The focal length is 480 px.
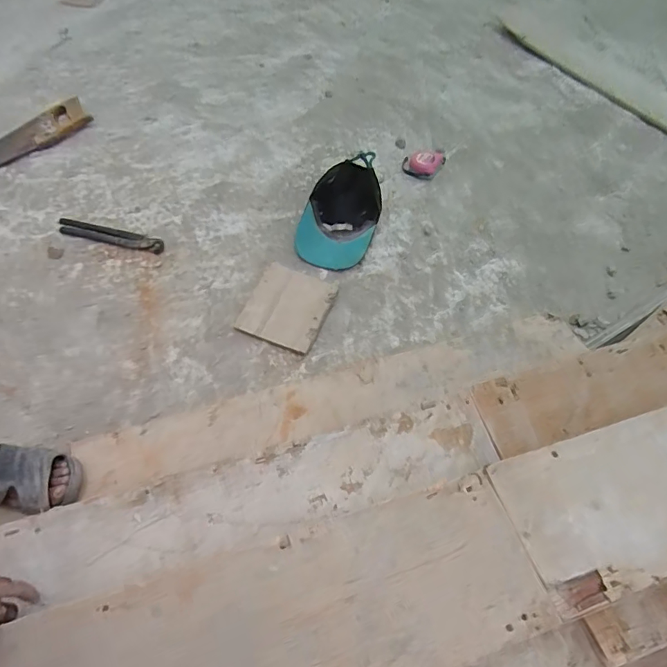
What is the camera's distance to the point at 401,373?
37.51 inches

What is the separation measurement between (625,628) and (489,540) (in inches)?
7.12

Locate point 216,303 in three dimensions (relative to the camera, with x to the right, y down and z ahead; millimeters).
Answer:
(-263, -68, 1083)

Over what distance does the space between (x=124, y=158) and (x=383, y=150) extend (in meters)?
0.736

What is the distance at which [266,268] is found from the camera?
1136mm

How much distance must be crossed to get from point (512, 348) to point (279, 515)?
0.621 metres

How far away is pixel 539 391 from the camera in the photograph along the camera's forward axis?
69.0 cm

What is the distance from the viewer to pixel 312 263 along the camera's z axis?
1141 mm

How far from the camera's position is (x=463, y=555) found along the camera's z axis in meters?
0.526

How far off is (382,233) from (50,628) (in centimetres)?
98.9

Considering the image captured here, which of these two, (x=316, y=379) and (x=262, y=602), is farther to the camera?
(x=316, y=379)

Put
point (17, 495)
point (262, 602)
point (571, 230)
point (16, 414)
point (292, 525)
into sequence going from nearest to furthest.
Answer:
point (262, 602)
point (292, 525)
point (17, 495)
point (16, 414)
point (571, 230)

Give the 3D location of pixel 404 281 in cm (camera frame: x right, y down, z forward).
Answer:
(16.8, -12.4, 113.9)

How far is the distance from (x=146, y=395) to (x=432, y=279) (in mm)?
686

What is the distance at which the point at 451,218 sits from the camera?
49.81 inches

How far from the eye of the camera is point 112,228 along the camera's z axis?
46.56 inches

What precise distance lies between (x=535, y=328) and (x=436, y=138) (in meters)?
0.696

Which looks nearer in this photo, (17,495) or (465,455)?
(465,455)

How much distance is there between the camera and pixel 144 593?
498 mm

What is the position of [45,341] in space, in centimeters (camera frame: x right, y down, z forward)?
(-61.0, 1.7, 101.6)

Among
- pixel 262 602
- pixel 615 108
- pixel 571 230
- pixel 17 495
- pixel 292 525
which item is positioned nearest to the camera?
pixel 262 602

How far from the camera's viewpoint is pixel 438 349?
1005mm

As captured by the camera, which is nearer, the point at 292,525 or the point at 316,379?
the point at 292,525
